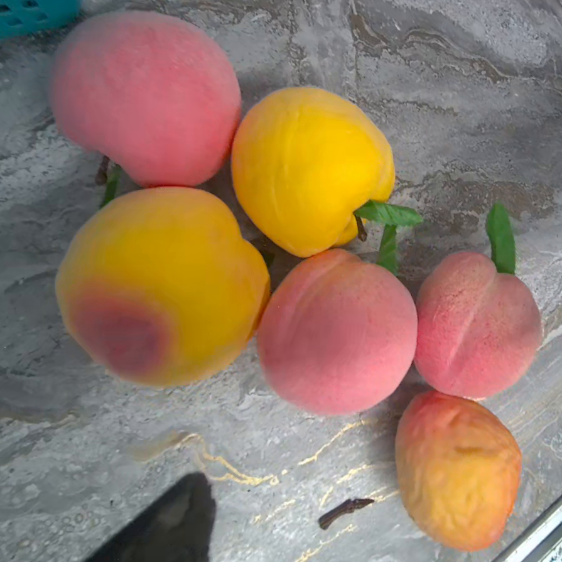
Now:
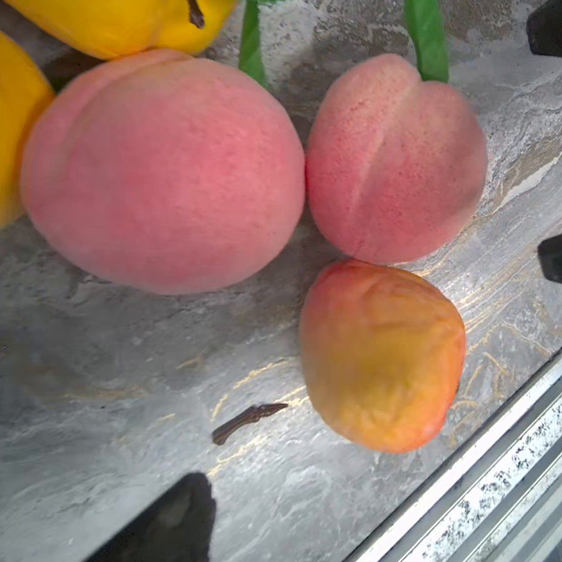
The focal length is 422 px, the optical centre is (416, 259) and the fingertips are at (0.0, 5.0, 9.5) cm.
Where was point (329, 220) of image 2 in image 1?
[431, 368]
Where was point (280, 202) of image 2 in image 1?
[408, 361]
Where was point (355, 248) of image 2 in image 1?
[446, 388]
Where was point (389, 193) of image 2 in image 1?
[476, 356]
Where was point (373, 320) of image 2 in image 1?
[458, 444]
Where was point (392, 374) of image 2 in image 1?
[471, 487]
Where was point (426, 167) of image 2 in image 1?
[502, 339]
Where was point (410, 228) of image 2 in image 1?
[488, 378]
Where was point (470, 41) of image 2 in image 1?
[522, 220]
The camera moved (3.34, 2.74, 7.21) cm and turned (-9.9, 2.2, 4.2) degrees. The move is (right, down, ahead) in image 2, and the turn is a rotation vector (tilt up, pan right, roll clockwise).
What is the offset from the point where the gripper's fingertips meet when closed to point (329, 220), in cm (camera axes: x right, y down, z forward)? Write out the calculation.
Same point in image 1: (431, 368)
Lens distortion: small
Without the rotation = (431, 368) rotated by (9.9, -2.2, -4.2) degrees = (420, 292)
Parallax in x = 420 - 329 = 91 px
Pixels from centre = 420 - 416 = 4 px
Depth = (focal length * move right - pixels from centre * move ahead) / parallax = (422 * 3.34 - 4 * 7.21) / 91 = (1409.48 - 28.84) / 91 = 1380.64 / 91 = 15.2 cm
Right of the camera = (x - centre x) * depth / focal length = (329 - 416) * 15.2 / 422 = -3.1 cm
Down from the camera = (y - centre y) * depth / focal length = (220 - 259) * 15.2 / 422 = -1.4 cm
From the fingertips = (right, down, depth) - fingertips = (-3.1, -1.4, 15.2) - (0.0, 5.0, 9.5) = (-3.1, -6.4, 5.7) cm
Between the fingers? no
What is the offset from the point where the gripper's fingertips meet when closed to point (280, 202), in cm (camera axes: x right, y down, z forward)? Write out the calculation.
Same point in image 1: (408, 361)
Lens distortion: small
Without the rotation = (408, 361) rotated by (9.9, -2.2, -4.2) degrees = (397, 287)
Parallax in x = 397 - 280 = 117 px
Pixels from centre = 397 - 416 = -19 px
Depth = (focal length * move right - pixels from centre * move ahead) / parallax = (422 * 3.34 - (-19) * 7.21) / 117 = (1409.48 - (-136.99)) / 117 = 1546.47 / 117 = 13.2 cm
Right of the camera = (x - centre x) * depth / focal length = (280 - 416) * 13.2 / 422 = -4.3 cm
Down from the camera = (y - centre y) * depth / focal length = (202 - 259) * 13.2 / 422 = -1.8 cm
From the fingertips = (right, down, depth) - fingertips = (-4.3, -1.8, 13.2) - (0.0, 5.0, 9.5) = (-4.3, -6.8, 3.7) cm
Between the fingers? no
